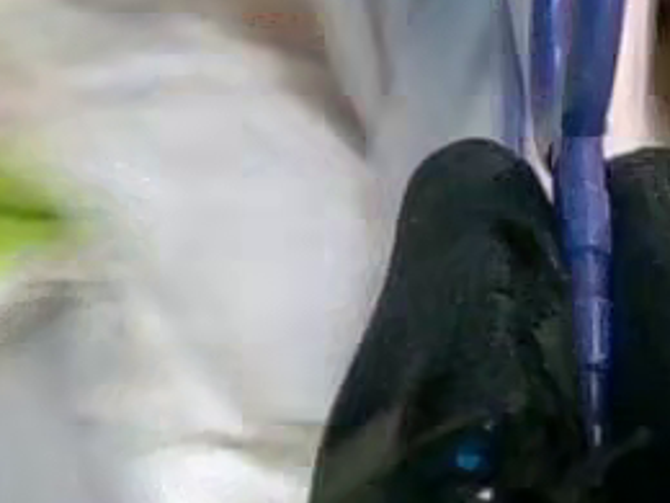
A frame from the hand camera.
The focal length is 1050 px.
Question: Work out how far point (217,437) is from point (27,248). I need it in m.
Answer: 0.070 m

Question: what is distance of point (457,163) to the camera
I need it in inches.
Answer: 3.2 in

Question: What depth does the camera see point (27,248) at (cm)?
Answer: 28.9 cm

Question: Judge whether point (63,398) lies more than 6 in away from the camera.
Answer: Yes

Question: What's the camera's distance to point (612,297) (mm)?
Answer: 72 mm

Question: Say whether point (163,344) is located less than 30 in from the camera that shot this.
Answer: Yes

